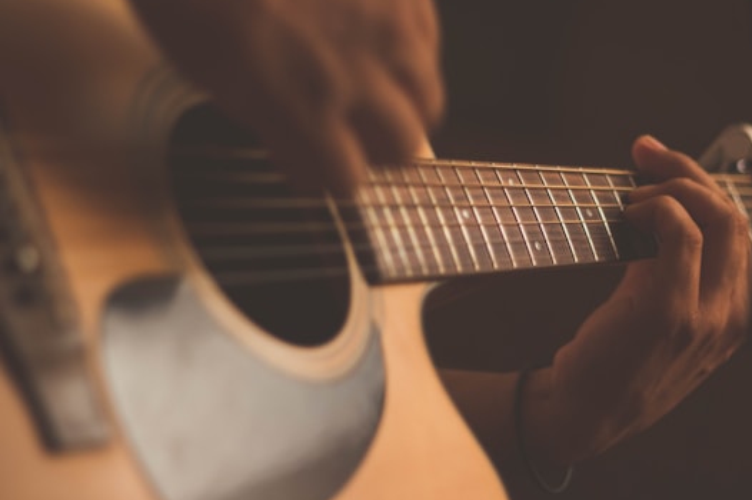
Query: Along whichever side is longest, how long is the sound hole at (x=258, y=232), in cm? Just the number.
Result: 10.3
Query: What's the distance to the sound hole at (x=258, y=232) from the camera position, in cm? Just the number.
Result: 48.5
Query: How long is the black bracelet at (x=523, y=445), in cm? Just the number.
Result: 6.7
